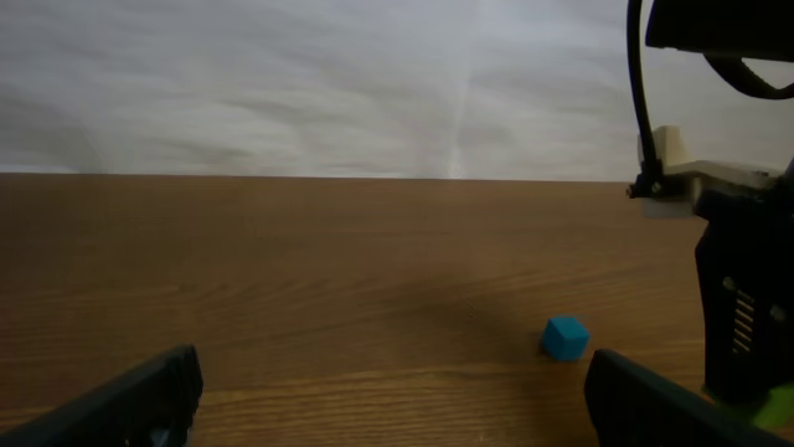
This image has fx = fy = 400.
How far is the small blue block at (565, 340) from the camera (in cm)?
34.4
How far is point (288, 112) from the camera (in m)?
0.585
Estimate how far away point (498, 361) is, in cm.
34.2
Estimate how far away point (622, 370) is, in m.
0.081
